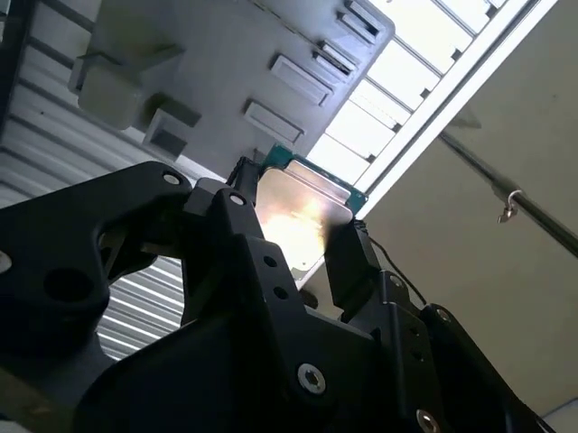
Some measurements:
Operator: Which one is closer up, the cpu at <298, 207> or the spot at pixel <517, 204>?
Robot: cpu at <298, 207>
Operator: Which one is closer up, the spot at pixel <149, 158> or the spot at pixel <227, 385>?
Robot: spot at pixel <227, 385>
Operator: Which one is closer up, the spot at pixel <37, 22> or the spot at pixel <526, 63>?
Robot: spot at pixel <37, 22>
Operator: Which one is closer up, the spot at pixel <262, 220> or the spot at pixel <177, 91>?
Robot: spot at pixel <262, 220>
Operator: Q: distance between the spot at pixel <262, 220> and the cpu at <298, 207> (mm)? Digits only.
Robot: 16
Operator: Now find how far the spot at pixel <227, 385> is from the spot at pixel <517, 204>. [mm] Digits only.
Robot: 526
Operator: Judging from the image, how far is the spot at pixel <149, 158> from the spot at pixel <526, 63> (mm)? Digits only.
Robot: 1206
